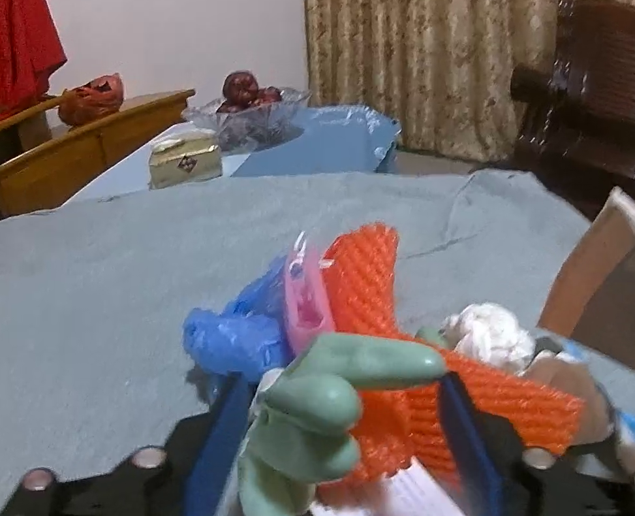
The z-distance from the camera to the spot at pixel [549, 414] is 14.1 cm.
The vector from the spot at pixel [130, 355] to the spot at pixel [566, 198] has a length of 130.5 cm.
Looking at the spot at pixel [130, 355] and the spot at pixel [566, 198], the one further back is the spot at pixel [566, 198].
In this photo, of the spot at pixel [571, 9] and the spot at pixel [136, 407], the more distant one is the spot at pixel [571, 9].
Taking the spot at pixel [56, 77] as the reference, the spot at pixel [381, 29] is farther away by 79.3 cm.
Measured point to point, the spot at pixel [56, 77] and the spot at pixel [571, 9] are 218.0 cm apart.
